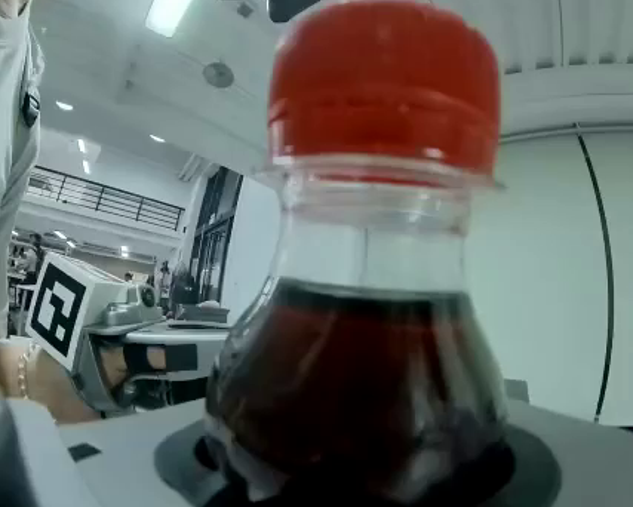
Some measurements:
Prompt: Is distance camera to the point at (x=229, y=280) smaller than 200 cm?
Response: No

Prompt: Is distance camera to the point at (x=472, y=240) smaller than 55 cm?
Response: No

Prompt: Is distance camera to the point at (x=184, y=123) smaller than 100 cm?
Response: No

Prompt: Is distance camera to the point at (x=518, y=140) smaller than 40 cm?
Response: No

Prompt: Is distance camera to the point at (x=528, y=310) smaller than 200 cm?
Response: Yes

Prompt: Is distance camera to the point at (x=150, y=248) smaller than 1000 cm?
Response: Yes

